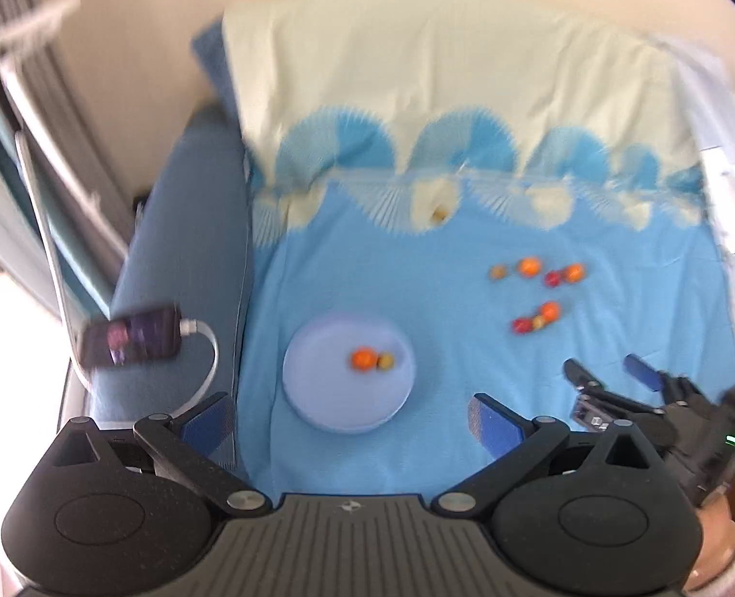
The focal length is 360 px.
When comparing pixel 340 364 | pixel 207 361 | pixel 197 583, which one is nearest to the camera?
pixel 197 583

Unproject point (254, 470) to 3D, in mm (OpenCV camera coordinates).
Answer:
(-155, 238, 439)

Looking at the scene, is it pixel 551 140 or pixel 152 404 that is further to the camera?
pixel 551 140

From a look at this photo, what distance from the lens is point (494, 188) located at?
2.428ft

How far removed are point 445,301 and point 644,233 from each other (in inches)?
23.38

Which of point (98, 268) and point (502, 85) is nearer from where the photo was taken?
point (502, 85)

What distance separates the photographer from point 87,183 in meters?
0.631

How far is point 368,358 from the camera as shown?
520mm

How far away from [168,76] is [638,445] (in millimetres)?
996

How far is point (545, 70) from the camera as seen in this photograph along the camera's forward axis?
1.942 ft

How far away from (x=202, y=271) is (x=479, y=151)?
61.8 cm

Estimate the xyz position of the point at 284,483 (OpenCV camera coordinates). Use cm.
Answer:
(-11.1, 25.0, 42.9)

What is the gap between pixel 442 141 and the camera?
0.702 meters

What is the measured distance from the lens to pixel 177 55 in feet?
2.002

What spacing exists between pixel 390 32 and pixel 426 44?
7.4 centimetres

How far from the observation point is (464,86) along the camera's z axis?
0.624m

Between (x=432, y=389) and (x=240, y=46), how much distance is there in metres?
0.695

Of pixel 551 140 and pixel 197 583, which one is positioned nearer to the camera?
pixel 197 583

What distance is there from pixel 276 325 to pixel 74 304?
29.36 inches

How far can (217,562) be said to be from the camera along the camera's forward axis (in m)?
0.041

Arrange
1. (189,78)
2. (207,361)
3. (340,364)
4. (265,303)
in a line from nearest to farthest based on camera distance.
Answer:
1. (207,361)
2. (340,364)
3. (265,303)
4. (189,78)

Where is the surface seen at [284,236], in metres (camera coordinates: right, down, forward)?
(-0.155, -0.117, 0.657)

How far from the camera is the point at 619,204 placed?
2.395 ft
